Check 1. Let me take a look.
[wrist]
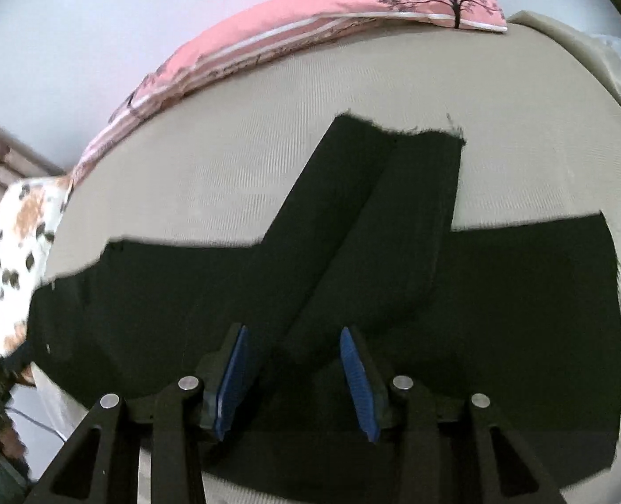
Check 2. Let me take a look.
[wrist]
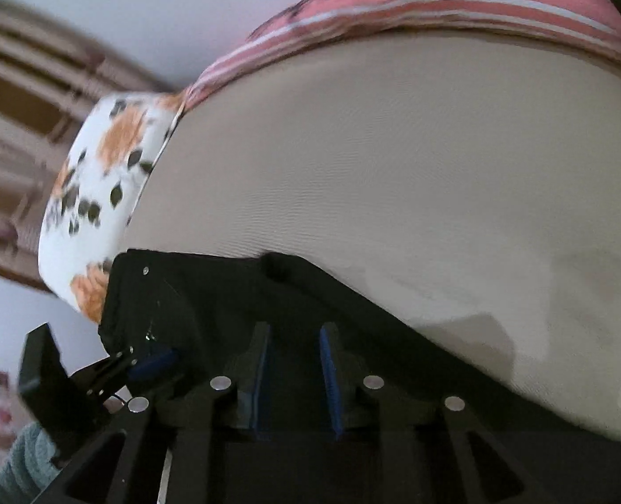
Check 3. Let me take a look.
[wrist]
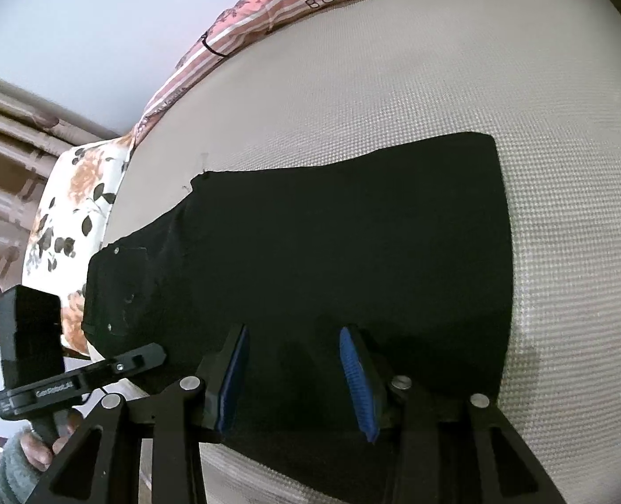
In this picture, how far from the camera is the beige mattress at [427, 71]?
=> 16.7 centimetres
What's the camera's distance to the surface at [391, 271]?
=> 14.1 centimetres
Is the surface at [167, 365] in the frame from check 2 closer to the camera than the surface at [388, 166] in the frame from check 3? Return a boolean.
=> false
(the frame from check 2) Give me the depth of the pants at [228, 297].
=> 22.1 centimetres
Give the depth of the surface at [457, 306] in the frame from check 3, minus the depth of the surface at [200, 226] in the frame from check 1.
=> -13.7 centimetres
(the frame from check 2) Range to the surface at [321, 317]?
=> 17.7 centimetres
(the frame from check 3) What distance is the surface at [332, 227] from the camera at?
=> 16.7 centimetres
